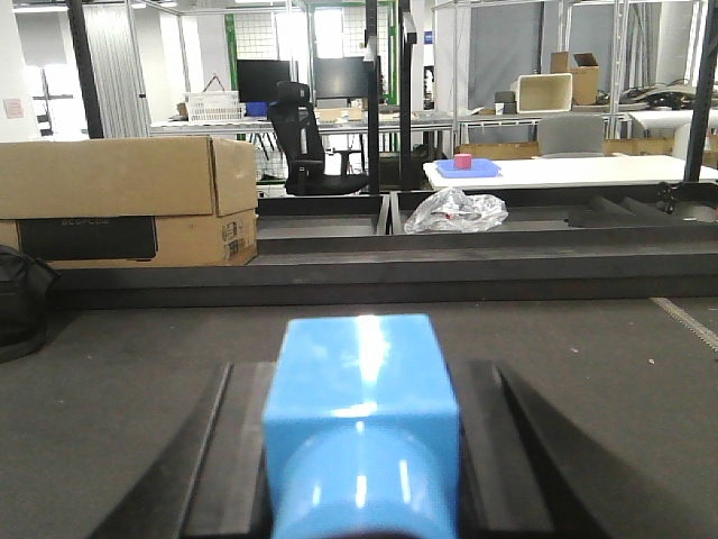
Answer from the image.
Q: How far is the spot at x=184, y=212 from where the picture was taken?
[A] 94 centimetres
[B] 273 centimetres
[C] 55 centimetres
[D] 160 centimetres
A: [A] 94 centimetres
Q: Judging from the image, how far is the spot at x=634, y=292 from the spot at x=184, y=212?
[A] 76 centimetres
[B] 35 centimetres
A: [A] 76 centimetres
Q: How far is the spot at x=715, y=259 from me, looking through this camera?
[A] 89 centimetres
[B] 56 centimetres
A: [A] 89 centimetres
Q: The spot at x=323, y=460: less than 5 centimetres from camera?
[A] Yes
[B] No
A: [B] No
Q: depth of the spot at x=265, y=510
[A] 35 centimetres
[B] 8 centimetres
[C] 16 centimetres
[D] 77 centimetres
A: [B] 8 centimetres
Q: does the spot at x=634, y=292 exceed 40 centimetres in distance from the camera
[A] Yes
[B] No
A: [A] Yes
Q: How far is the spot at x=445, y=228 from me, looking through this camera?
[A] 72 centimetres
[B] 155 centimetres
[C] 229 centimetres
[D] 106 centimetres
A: [B] 155 centimetres
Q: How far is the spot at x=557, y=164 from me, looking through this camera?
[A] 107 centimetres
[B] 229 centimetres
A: [B] 229 centimetres
